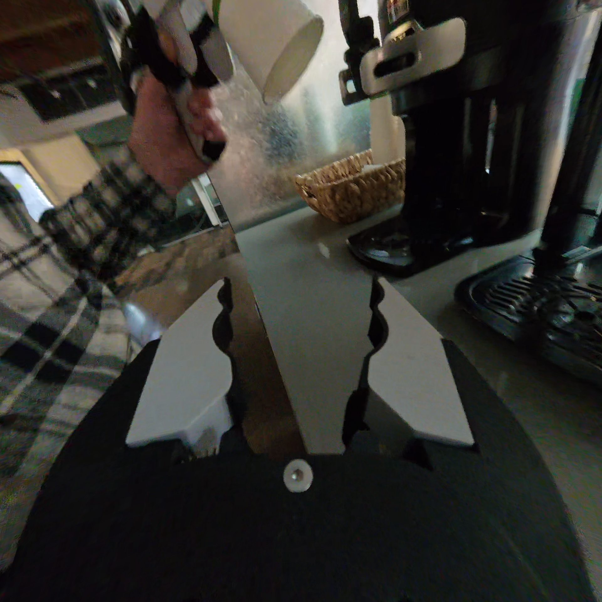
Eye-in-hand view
Along the camera's viewing axis, the surface at (183, 266) is 164.7 in out.
The straight-line distance between the surface at (183, 266) and the surface at (401, 27) is 173.5 in.
From where the picture was taken, the surface at (28, 338) is about 7.6 in away.
From the lens, the surface at (356, 253) is about 17.5 in away.
The estimated depth of the surface at (80, 179) from the camera is 192.2 in.
